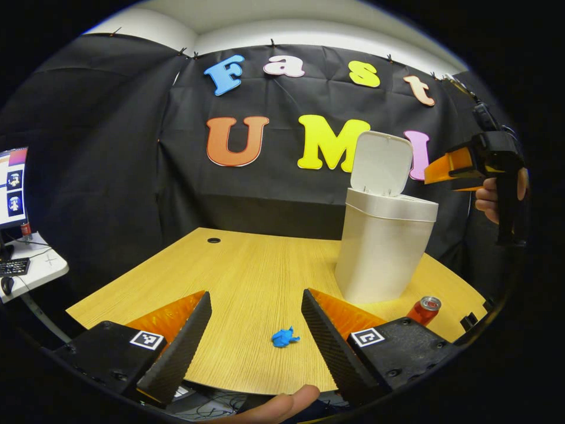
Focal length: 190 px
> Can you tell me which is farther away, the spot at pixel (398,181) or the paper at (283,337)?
the spot at pixel (398,181)
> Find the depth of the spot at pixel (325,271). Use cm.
approx. 51.4 centimeters
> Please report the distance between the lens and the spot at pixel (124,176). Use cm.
approx. 56.4 centimeters
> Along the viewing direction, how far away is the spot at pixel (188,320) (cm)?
approx. 8.6 centimeters
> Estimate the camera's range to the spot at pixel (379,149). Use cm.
approx. 44.4 centimeters
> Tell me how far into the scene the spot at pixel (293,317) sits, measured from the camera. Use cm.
approx. 31.3 centimeters
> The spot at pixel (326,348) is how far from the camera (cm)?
approx. 8.0 centimeters
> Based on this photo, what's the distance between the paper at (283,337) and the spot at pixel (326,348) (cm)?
approx. 20.4 centimeters
